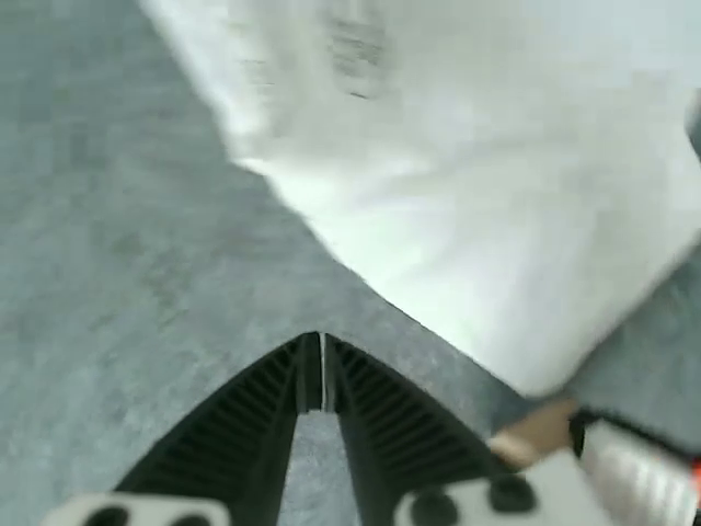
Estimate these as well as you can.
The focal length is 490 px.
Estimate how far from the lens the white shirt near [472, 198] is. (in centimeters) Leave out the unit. 19
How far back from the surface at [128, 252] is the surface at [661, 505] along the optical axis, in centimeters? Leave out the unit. 3
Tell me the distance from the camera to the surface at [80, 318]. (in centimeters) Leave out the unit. 22
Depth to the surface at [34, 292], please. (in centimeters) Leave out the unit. 21
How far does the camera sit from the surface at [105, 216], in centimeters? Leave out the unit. 20
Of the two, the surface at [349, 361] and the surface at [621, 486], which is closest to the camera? surface at [349, 361]
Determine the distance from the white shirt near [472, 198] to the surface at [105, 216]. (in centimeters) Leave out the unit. 15
